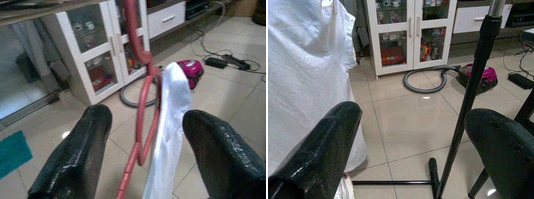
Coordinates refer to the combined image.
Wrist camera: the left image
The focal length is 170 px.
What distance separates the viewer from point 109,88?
133.3cm

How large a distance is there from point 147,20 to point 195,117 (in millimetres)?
1354

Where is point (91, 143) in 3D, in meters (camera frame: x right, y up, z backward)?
(-0.016, -0.017, -0.066)

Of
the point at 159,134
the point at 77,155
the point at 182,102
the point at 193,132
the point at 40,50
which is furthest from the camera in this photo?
the point at 40,50

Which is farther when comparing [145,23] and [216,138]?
[145,23]

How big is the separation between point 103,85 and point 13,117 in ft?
2.392

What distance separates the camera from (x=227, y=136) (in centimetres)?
6.8

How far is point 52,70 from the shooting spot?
1.230 metres

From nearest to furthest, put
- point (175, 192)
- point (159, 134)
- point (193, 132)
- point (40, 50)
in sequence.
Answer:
1. point (193, 132)
2. point (159, 134)
3. point (175, 192)
4. point (40, 50)

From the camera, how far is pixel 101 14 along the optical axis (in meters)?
1.062

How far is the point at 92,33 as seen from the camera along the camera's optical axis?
1107 millimetres

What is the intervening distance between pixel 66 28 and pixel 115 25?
0.338m

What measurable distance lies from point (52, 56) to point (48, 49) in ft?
0.171

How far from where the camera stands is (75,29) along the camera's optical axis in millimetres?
1053

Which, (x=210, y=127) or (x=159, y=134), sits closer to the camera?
(x=210, y=127)

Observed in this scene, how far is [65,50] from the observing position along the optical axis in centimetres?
105.4

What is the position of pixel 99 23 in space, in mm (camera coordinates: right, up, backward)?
(-216, 494, -1104)

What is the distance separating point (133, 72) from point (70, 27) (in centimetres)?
62.2

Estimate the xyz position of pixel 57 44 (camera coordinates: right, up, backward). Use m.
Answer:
(-0.478, 0.351, -1.087)

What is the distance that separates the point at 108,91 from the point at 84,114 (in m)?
1.258

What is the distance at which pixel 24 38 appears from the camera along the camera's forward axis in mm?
1108

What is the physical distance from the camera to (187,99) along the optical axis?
0.251m

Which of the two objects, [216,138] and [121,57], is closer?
[216,138]
